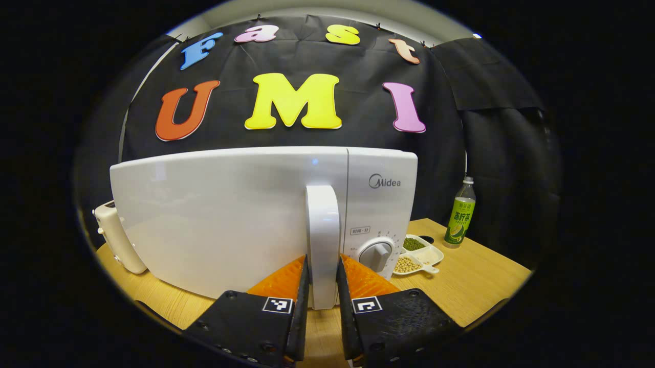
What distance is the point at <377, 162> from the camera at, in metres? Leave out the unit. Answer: 0.12
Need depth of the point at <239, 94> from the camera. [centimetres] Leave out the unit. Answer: 44
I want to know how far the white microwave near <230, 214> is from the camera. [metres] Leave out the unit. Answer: 0.11
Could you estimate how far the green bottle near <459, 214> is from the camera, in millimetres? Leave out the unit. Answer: 284
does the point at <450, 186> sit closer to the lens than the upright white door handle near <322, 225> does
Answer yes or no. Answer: no
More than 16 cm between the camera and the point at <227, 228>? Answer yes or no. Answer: no
